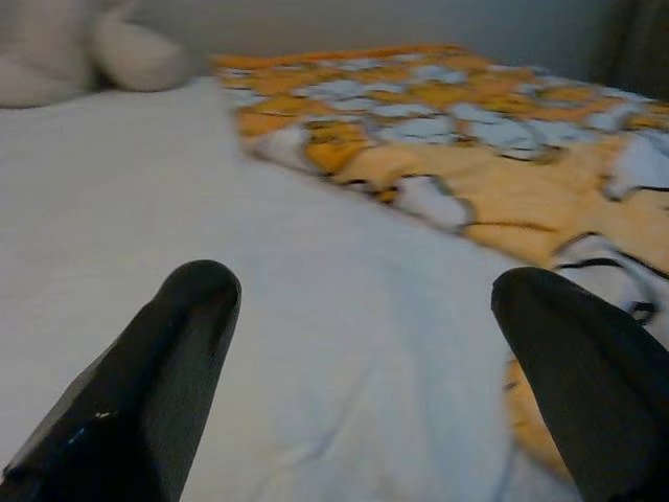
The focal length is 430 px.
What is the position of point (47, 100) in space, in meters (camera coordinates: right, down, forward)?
(-0.645, -0.337, 0.941)

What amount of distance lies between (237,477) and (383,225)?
0.961 ft

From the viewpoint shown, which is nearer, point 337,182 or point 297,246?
point 297,246

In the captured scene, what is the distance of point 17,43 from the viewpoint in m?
0.920

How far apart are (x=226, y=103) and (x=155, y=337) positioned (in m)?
0.927

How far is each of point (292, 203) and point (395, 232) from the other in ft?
0.469

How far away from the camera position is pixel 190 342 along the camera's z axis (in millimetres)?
74

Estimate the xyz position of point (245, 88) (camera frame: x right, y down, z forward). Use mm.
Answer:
(-210, -370, 959)

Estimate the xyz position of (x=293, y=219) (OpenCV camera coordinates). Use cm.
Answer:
(-5.2, -3.8, 49.5)

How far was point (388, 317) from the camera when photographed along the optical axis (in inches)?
13.99

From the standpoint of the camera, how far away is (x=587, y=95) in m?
0.835

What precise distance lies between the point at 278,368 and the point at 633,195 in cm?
36.0

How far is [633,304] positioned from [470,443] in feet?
0.528

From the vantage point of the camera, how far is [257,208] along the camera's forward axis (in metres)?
0.518

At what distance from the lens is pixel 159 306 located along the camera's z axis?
0.251ft

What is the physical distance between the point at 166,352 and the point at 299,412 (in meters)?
0.243

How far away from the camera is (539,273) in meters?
0.094

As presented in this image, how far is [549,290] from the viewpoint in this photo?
0.086 m

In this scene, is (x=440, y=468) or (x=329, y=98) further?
(x=329, y=98)

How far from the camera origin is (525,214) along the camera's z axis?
0.416 meters

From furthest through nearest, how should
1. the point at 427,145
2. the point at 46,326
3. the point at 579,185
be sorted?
the point at 427,145, the point at 579,185, the point at 46,326

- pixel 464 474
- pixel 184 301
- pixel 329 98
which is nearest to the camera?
pixel 184 301

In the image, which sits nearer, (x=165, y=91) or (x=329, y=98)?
(x=329, y=98)
